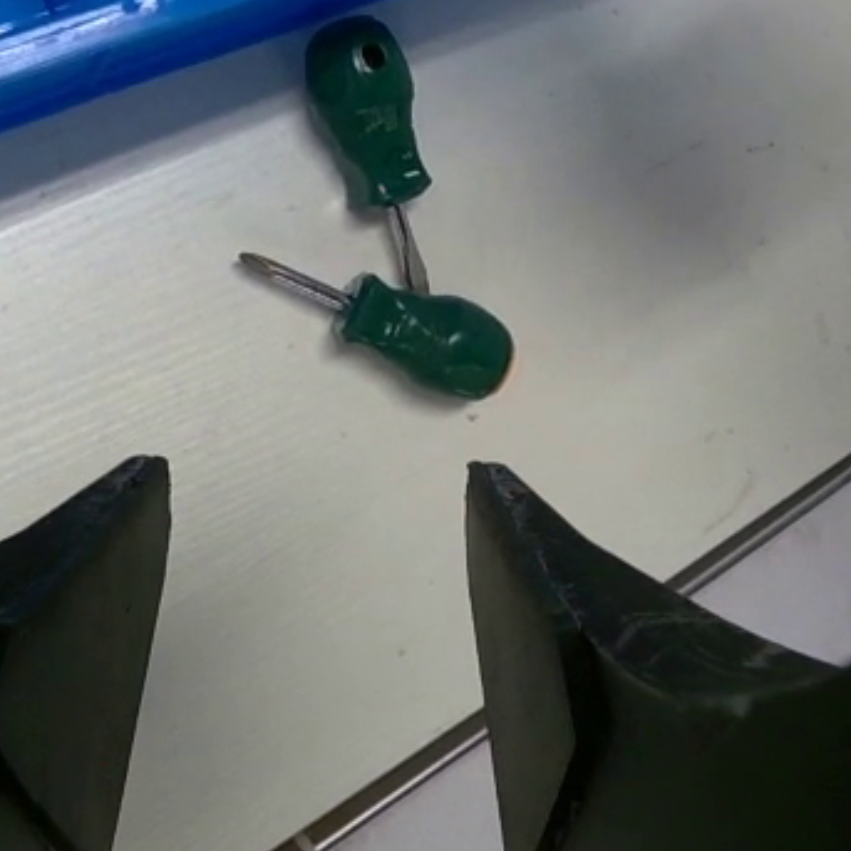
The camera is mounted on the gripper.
Query: How far is the screwdriver at pixel x=358, y=73 from where the fingertips are? Answer in inches.
Result: 7.6 inches
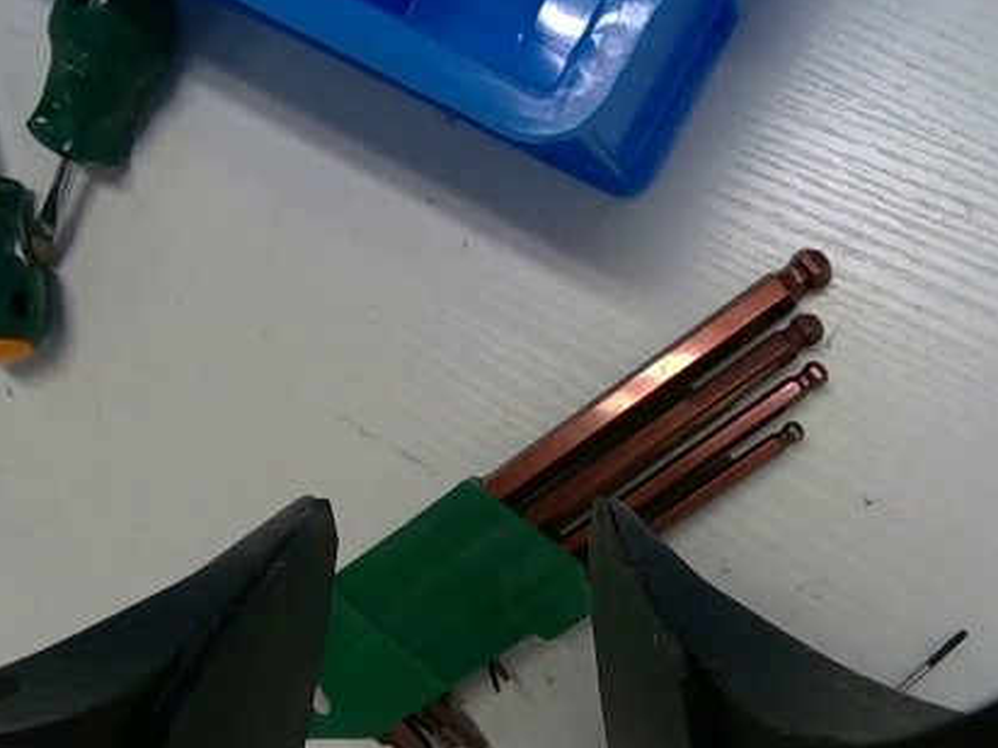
Query: How far is the screwdriver at pixel x=115, y=8 from where the fingertips are? Answer in inches.
Result: 8.2 inches
